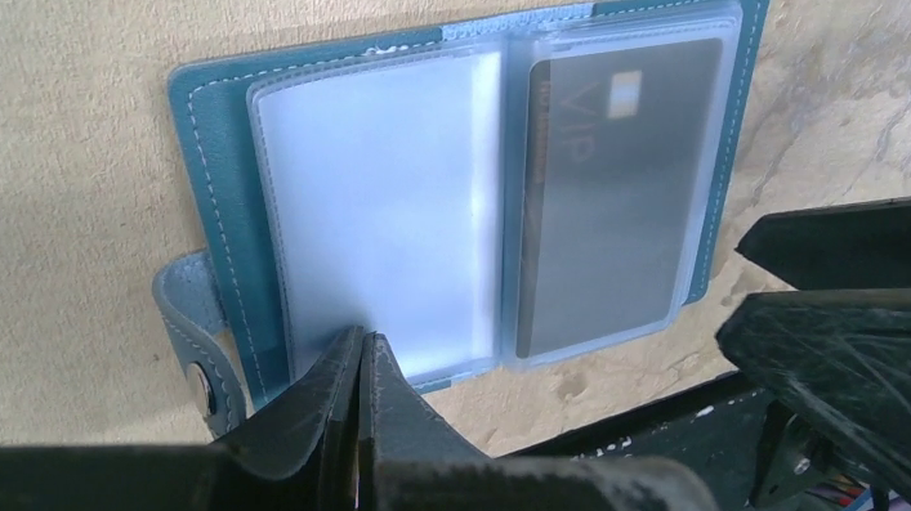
**Question:** To group a napkin with the black card at (621, 102), which side of the photo, right or left, should it be placed on?
**Answer:** right

**Question:** Would lifting the black card at (621, 102) straight up in the picture leave it on the left side of the image?
**Answer:** no

